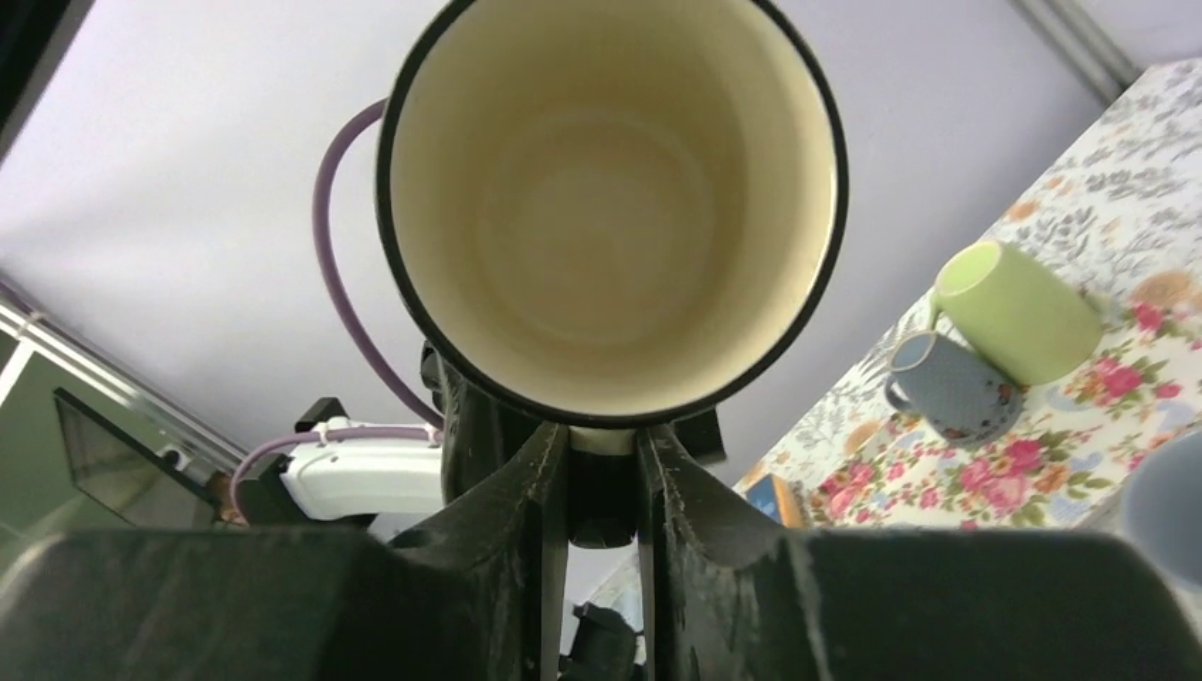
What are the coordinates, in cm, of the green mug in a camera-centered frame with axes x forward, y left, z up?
(45.6, -31.3, 2.1)
